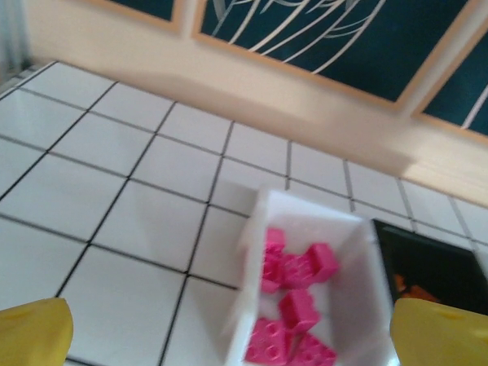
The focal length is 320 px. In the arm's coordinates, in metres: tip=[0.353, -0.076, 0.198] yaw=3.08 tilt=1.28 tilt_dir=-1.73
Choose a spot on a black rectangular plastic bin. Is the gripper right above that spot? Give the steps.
Black rectangular plastic bin: pixel (433, 259)
Spot straight below the gripper: below the picture
Gap right in the picture ≈ 0.266 m
Gap up in the picture ≈ 0.158 m
Picture right, in the arm's axes = (cos(yaw), sin(yaw)) = (cos(3.08), sin(3.08)) = (-0.998, 0.062)
Picture up, in the arm's axes = (-sin(yaw), cos(yaw)) = (-0.062, -0.998)
Move = gap right × picture right + gap up × picture up = 0.266 × (-0.998, 0.062) + 0.158 × (-0.062, -0.998) = (-0.275, -0.141) m
Target = tip + move = (0.353, -0.076) + (-0.275, -0.141) = (0.078, -0.217) m
Distance to move = √((-0.275)² + (-0.141)²) = 0.309 m
Lined up (within 0.02 m)? 0.309 ≥ 0.02, so no
